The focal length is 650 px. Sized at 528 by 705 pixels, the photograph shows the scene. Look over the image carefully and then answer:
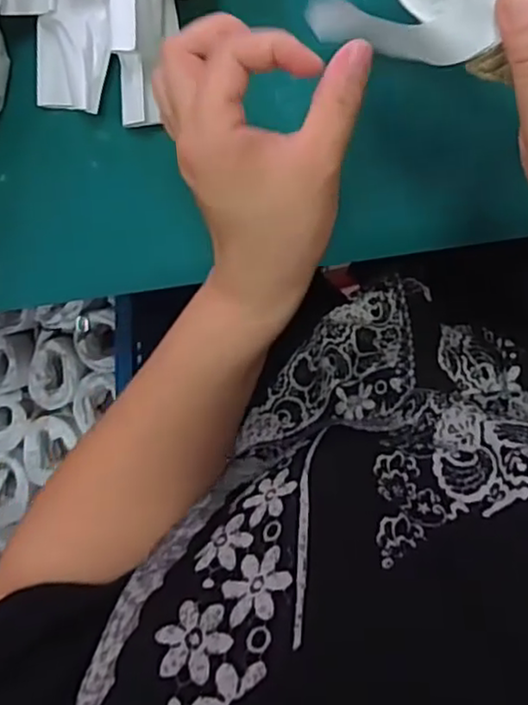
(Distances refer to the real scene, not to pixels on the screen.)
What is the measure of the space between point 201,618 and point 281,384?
26.2 cm

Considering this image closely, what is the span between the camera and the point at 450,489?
274 millimetres

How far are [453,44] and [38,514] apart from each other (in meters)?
0.297

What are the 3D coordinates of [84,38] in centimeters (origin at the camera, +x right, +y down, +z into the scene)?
(-10.9, -19.0, 36.2)

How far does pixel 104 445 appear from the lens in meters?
0.333

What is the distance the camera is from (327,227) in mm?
269

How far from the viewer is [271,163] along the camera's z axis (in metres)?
0.249

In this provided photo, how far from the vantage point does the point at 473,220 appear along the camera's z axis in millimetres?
375

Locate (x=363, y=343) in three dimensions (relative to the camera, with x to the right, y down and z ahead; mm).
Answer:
(71, -13, 471)

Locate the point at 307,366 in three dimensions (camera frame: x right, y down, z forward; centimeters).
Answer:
(3.2, 0.3, 48.9)

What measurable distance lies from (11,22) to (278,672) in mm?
375

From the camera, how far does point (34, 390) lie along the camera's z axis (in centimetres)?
110.0

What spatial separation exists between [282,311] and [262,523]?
0.081 meters

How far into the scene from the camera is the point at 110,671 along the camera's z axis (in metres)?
0.234

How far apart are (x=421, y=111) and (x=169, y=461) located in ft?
0.773

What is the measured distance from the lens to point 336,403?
45.2 cm

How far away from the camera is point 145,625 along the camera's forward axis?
245 millimetres

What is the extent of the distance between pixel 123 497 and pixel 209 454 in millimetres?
46
